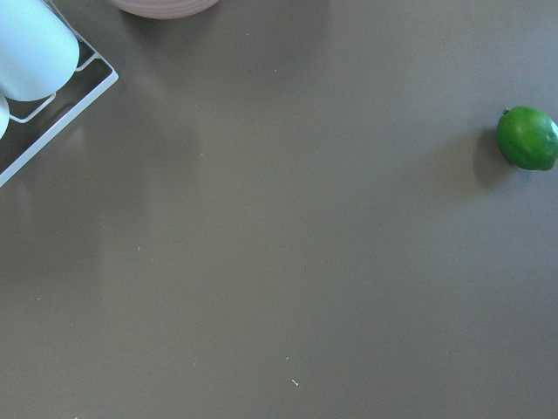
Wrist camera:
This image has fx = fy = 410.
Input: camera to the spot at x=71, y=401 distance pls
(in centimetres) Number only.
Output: 37.8
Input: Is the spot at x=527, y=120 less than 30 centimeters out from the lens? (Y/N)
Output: N
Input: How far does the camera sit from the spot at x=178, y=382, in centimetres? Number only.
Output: 38.7
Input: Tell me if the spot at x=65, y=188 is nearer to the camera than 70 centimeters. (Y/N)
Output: Y
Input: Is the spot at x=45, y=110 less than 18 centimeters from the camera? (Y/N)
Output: N
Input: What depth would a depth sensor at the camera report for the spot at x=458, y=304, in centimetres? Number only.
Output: 41.6
